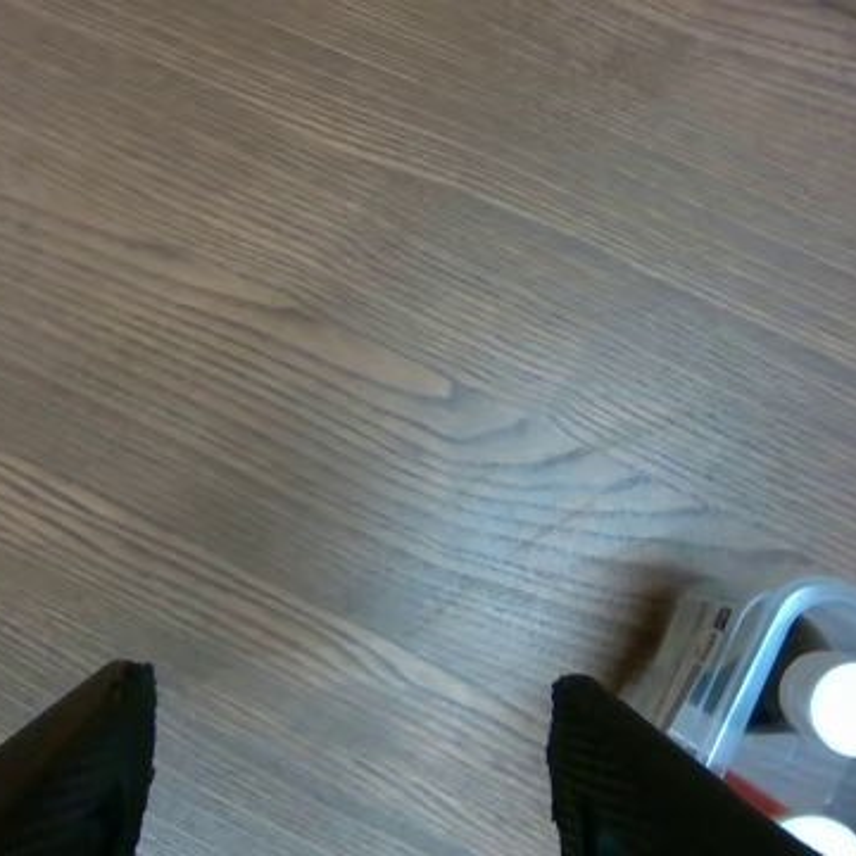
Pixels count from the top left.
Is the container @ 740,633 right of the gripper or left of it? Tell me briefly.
Right for the container @ 740,633.
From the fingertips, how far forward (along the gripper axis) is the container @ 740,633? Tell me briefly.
About 14.3 centimeters, forward only.
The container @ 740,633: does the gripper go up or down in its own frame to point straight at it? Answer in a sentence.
The gripper should go down.
